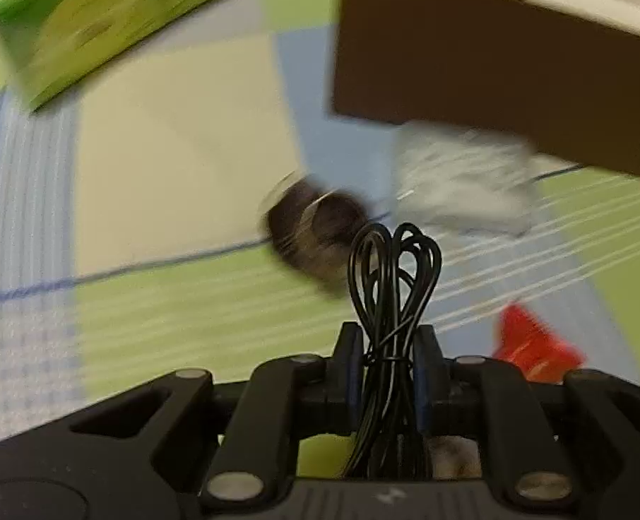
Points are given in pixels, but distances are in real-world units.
The point at (x=271, y=171) and the point at (x=188, y=425) are 0.24 m apart.
The distance from the camera to the point at (x=188, y=425) comes out to 0.09 m.
The distance between the lens and the point at (x=457, y=73) is 0.28 m.
By my estimate, the point at (x=271, y=171) is 0.31 m from the camera.
